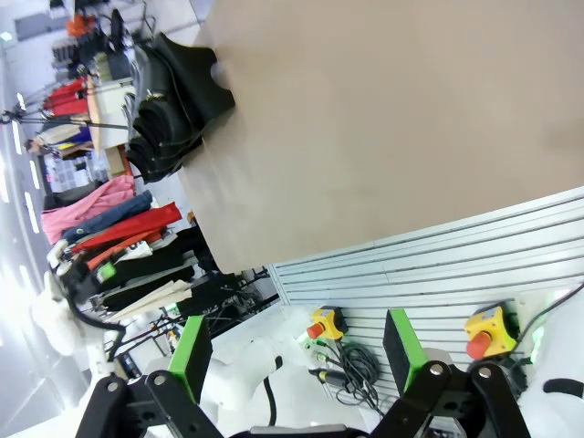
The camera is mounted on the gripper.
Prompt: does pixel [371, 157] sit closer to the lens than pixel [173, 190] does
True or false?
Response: True.

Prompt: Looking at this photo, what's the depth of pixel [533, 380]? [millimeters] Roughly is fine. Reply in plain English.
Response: About 456 millimeters from the camera.

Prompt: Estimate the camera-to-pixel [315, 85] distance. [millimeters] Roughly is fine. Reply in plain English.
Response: It's roughly 493 millimeters from the lens.

